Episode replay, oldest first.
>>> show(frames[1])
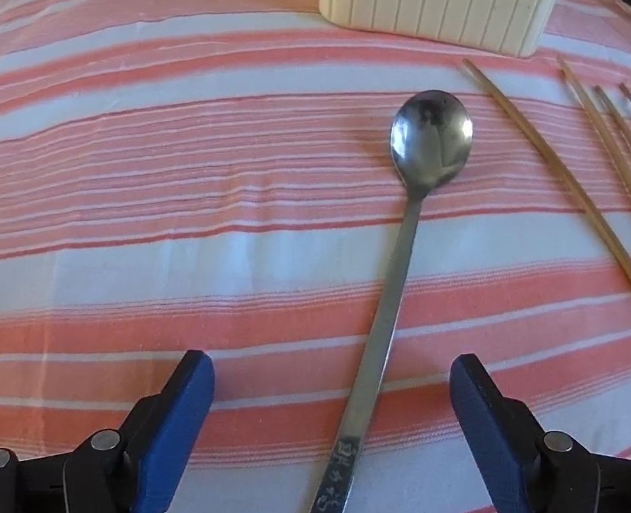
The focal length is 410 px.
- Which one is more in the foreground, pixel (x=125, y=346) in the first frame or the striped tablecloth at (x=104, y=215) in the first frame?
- pixel (x=125, y=346) in the first frame
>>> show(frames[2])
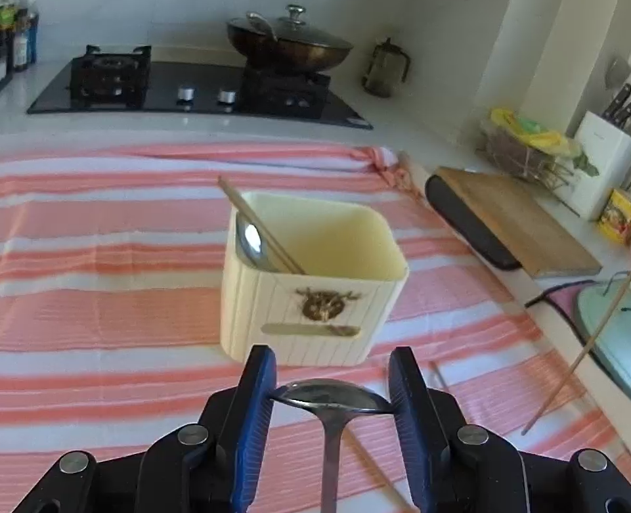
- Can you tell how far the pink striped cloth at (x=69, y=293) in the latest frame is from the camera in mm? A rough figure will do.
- roughly 389 mm
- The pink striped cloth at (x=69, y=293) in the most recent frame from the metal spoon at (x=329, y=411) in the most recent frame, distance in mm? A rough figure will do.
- roughly 387 mm
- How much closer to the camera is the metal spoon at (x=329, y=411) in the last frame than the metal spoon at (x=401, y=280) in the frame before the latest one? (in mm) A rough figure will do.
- 21 mm
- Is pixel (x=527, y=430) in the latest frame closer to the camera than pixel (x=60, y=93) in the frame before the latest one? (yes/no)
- no
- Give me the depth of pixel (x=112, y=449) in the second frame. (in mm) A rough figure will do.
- roughly 279 mm
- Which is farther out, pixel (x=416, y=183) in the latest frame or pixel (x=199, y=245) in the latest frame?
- pixel (x=416, y=183) in the latest frame
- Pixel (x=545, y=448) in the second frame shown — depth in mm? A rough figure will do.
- roughly 373 mm
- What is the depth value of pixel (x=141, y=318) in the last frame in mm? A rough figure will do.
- roughly 396 mm
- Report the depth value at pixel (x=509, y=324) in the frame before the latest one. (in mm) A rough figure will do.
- roughly 130 mm
